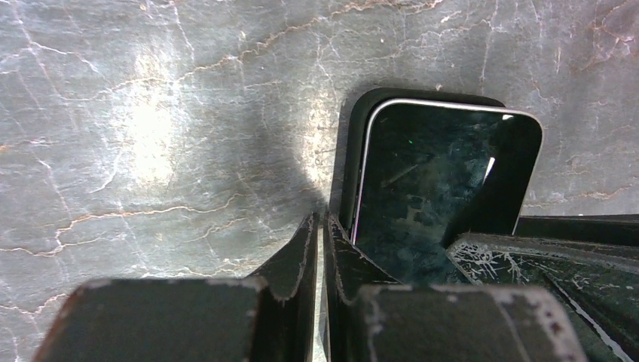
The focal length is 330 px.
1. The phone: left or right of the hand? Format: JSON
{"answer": "right"}
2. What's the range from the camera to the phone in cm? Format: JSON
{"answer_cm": 13.6}
